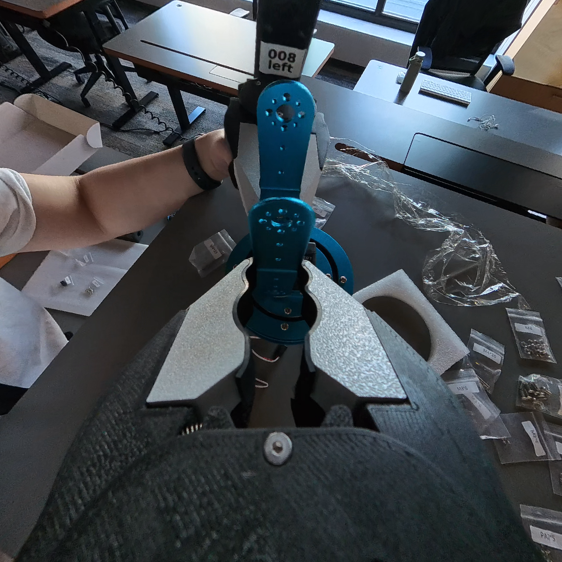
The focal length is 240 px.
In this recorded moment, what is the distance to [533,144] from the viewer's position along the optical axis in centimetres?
122.2

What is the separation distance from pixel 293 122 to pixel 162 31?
7.253 feet

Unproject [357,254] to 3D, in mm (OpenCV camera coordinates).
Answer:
(102, -35, 322)

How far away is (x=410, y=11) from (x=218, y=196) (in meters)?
3.420

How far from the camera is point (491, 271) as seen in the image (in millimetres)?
317

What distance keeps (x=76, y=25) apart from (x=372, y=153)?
8.329ft

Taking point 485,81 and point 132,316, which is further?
point 485,81

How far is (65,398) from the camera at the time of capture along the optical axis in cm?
23.9

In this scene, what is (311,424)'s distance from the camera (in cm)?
23.9

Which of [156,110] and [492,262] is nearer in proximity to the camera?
[492,262]

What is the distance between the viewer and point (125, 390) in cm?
6.5

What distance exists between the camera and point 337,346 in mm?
78

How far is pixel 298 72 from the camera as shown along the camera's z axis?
0.222 m

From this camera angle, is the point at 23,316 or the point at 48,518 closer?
the point at 48,518

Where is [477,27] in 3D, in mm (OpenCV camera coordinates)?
(1348, -1742, 1650)

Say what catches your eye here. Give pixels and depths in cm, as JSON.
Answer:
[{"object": "bracket", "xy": [280, 231], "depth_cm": 11.5}]

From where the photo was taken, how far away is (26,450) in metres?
0.220

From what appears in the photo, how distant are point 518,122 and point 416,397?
1978 millimetres
